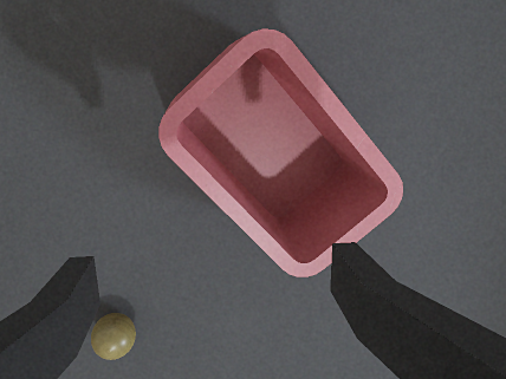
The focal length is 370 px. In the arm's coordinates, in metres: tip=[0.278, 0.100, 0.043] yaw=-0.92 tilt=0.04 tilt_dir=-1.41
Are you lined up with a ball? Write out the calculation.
Ball: pixel (112, 335)
Where the gripper would land: (205, 177)
Gap right in the picture ≈ -0.063 m
Gap up in the picture ≈ -0.093 m
Picture right, in the arm's axes = (cos(yaw), sin(yaw)) = (cos(-0.92), sin(-0.92)) = (0.606, -0.796)
Picture up, in the arm's axes = (-sin(yaw), cos(yaw)) = (0.796, 0.606)
Move = gap right × picture right + gap up × picture up = -0.063 × (0.606, -0.796) + (-0.093) × (0.796, 0.606) = (-0.112, -0.006) m
Target = tip + move = (0.278, 0.100) + (-0.112, -0.006) = (0.166, 0.094) m
Length of the move = √((-0.112)² + (-0.006)²) = 0.112 m
Lined up (within 0.02 m)? 0.112 ≥ 0.02, so no
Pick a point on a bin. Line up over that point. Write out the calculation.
Bin: pixel (279, 152)
Where the gripper would land: (205, 177)
Gap right in the picture ≈ 0.047 m
Gap up in the picture ≈ 0.014 m
Picture right, in the arm's axes = (cos(yaw), sin(yaw)) = (cos(-0.92), sin(-0.92)) = (0.606, -0.796)
Picture up, in the arm's axes = (-sin(yaw), cos(yaw)) = (0.796, 0.606)
Move = gap right × picture right + gap up × picture up = 0.047 × (0.606, -0.796) + 0.014 × (0.796, 0.606) = (0.040, -0.029) m
Target = tip + move = (0.278, 0.100) + (0.040, -0.029) = (0.318, 0.071) m
Length of the move = √(0.040² + (-0.029)²) = 0.049 m
Lined up before the move (within 0.02 m)? 0.049 ≥ 0.02, so no
